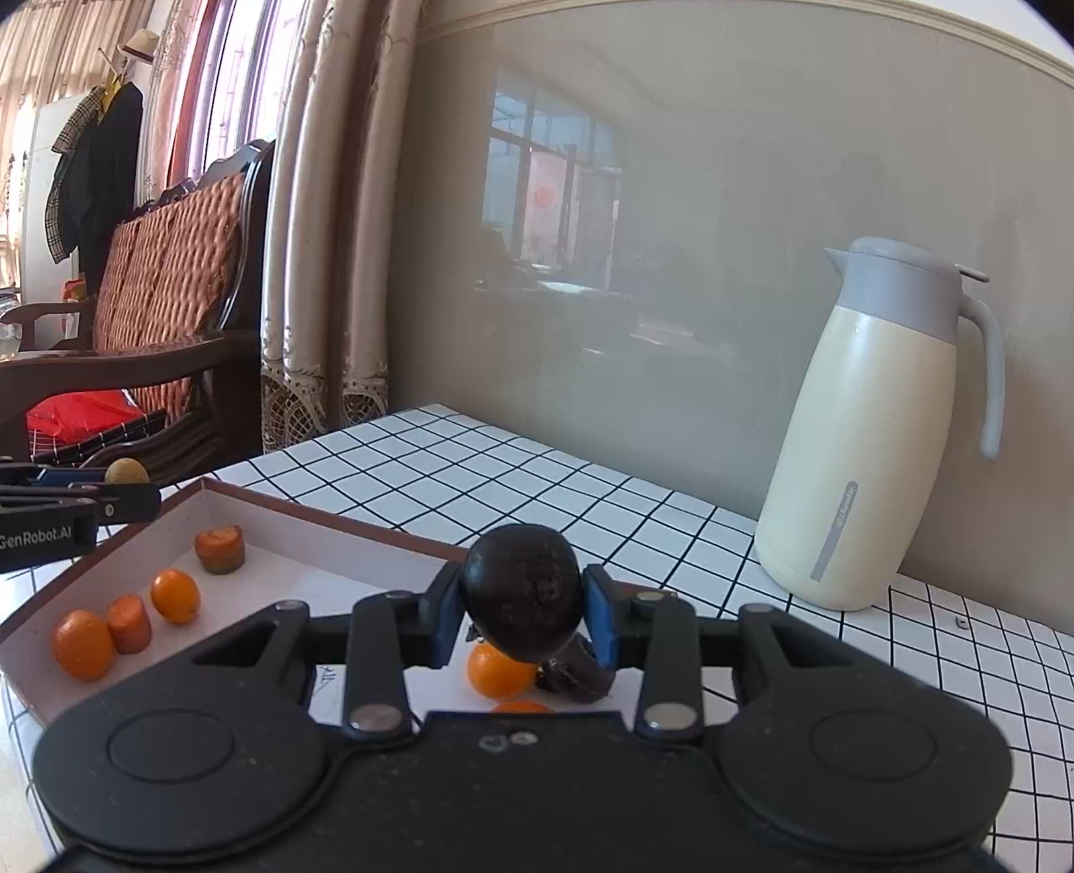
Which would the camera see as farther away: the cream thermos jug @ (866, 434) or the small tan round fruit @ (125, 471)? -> The cream thermos jug.
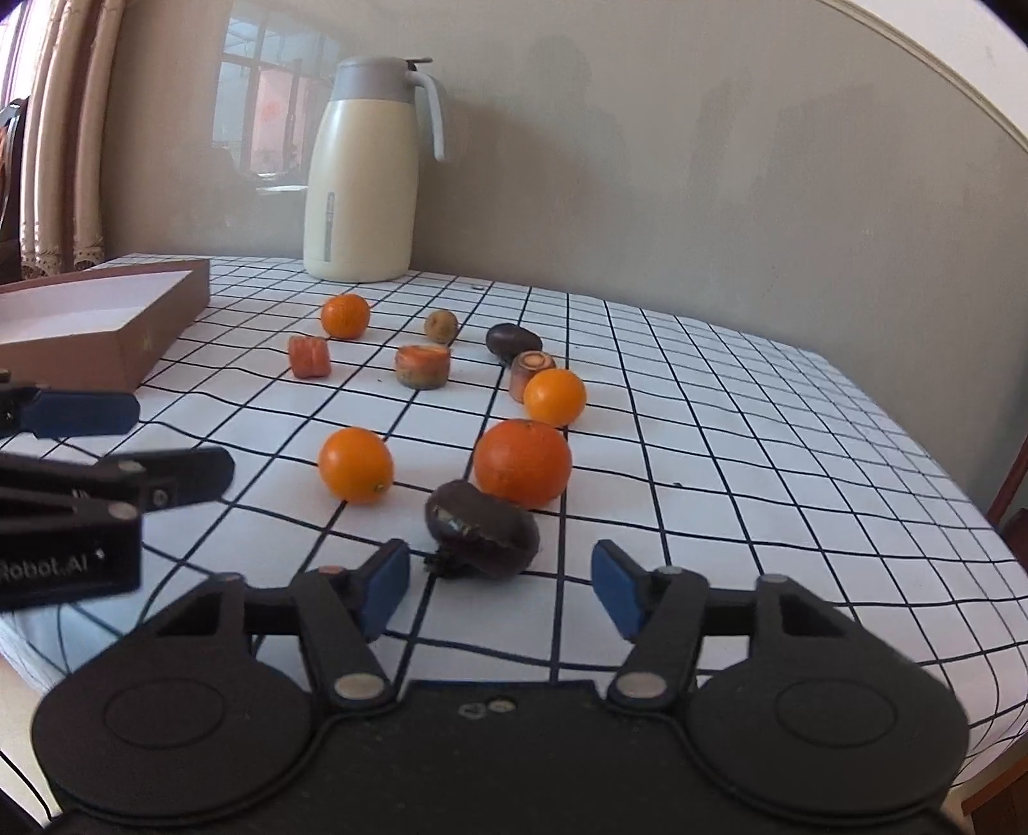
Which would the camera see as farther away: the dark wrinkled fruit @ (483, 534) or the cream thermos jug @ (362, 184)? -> The cream thermos jug.
